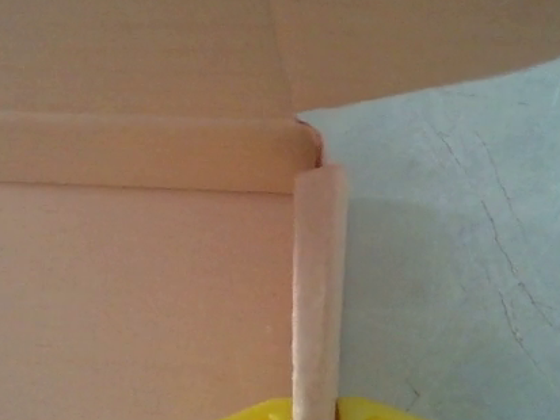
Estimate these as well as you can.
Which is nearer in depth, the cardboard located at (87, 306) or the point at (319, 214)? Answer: Measured from the camera, the closer of the cardboard located at (87, 306) and the point at (319, 214) is the point at (319, 214).
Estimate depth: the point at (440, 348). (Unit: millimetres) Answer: The point at (440, 348) appears at a camera distance of 108 millimetres.
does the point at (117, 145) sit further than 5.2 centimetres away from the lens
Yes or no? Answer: Yes.
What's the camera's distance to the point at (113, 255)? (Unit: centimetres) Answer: Along the camera's viewing axis, the point at (113, 255) is 11.8 centimetres out.
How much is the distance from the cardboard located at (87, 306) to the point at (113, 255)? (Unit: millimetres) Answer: The distance of the cardboard located at (87, 306) from the point at (113, 255) is about 13 millimetres.
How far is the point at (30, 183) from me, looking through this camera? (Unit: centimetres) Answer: The point at (30, 183) sits 12.2 centimetres from the camera.
